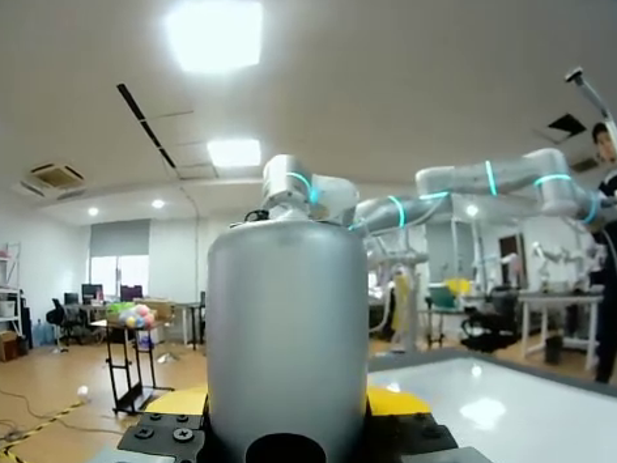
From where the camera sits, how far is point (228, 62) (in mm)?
1693

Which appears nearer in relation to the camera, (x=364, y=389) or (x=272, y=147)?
(x=364, y=389)

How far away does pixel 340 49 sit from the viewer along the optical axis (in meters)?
1.740

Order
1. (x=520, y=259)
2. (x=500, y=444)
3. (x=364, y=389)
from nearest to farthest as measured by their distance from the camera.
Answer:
(x=364, y=389) → (x=500, y=444) → (x=520, y=259)

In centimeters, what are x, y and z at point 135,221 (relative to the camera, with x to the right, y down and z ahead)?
(-329.8, -28.9, 458.4)

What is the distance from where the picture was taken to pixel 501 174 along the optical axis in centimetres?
63.2

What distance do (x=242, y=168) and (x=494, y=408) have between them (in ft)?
12.608

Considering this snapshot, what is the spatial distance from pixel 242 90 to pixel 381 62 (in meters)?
1.178

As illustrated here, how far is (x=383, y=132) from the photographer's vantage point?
2948 mm

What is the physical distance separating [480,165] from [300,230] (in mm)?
822

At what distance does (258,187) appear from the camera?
13.722ft

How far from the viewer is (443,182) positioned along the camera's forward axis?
0.736 m

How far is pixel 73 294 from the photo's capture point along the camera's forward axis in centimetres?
378.9

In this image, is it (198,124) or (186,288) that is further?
(186,288)

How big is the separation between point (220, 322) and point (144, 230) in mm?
5449

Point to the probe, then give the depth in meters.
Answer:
[286, 338], 0.068 meters

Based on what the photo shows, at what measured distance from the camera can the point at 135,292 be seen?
14.072ft

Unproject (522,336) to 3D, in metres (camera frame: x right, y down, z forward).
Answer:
(3.376, 1.469, 3.130)
